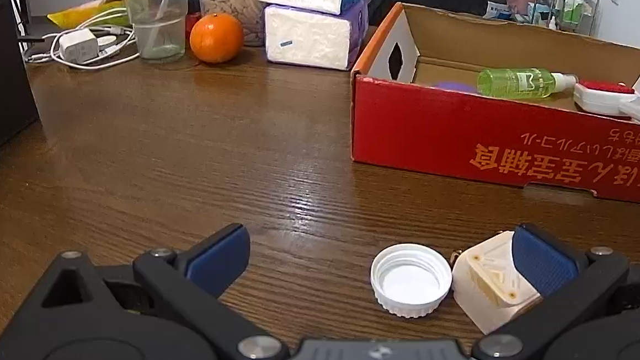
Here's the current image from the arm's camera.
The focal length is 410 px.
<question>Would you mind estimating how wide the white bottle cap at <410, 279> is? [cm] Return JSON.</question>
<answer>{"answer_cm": 4.1}</answer>
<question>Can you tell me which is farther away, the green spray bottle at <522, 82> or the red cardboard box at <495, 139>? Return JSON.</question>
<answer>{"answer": "green spray bottle"}</answer>
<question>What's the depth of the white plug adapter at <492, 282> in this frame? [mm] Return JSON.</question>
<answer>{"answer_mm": 176}</answer>
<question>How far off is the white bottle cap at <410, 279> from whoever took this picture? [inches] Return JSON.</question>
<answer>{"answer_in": 7.9}</answer>
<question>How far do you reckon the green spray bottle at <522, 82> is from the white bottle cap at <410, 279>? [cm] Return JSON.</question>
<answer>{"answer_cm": 26.8}</answer>
